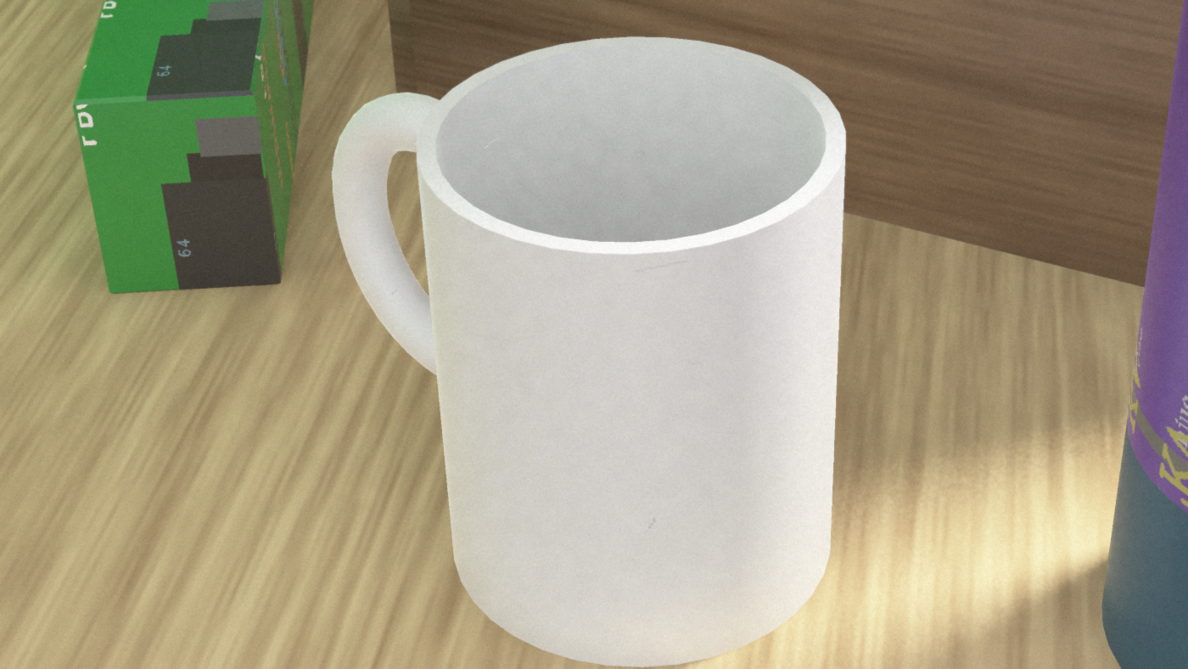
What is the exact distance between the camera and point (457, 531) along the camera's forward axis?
0.367 meters

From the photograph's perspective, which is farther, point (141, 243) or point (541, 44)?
point (541, 44)

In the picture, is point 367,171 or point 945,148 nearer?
point 367,171

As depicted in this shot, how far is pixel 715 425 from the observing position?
329 mm

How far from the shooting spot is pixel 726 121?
36.4 centimetres

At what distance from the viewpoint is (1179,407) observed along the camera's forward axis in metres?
0.315

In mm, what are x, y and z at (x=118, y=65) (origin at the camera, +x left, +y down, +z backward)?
(96, -54, -436)

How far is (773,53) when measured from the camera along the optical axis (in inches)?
17.92

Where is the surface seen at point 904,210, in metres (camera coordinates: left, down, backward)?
(-0.066, -0.027, -0.460)

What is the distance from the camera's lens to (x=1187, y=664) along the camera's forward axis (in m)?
0.335

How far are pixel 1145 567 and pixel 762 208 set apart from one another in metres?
0.087

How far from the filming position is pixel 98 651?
1.191 feet

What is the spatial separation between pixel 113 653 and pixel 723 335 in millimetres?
121

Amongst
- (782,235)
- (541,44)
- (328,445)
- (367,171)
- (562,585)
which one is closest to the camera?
(782,235)

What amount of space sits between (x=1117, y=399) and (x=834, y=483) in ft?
0.198

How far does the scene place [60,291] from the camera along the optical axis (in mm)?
453

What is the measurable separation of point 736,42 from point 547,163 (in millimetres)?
102
